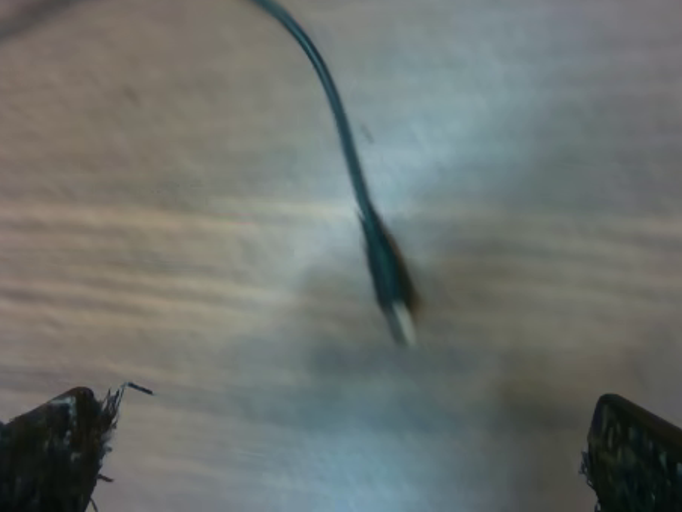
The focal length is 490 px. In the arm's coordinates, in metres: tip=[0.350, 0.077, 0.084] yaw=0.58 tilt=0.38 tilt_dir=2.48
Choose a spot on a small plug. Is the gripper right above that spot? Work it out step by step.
Small plug: at (387, 269)
Where the gripper would land: (386, 312)
Error right in the picture ≈ 0.000 m
Error up in the picture ≈ 0.016 m
Picture right, in the arm's axes = (cos(yaw), sin(yaw)) = (cos(0.58), sin(0.58)) = (0.836, 0.548)
Picture up, in the arm's axes = (-sin(yaw), cos(yaw)) = (-0.548, 0.836)
Move = error right · picture right + error up · picture up = 0.000 · (0.836, 0.548) + 0.016 · (-0.548, 0.836) = (-0.009, 0.013) m
Goal = tip + move = (0.350, 0.077) + (-0.009, 0.013) = (0.341, 0.090) m
Distance to move = √((-0.009)² + 0.013²) = 0.016 m
Lined up (within 0.02 m)? 0.016 < 0.02, so yes
